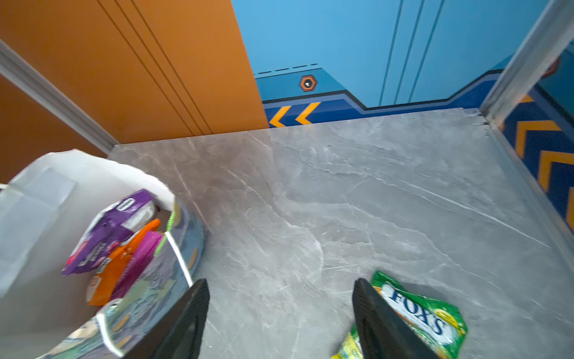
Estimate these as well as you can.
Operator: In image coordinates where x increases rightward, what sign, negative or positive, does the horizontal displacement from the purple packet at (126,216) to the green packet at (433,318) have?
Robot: Positive
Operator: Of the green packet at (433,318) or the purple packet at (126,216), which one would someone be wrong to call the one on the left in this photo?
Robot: The green packet
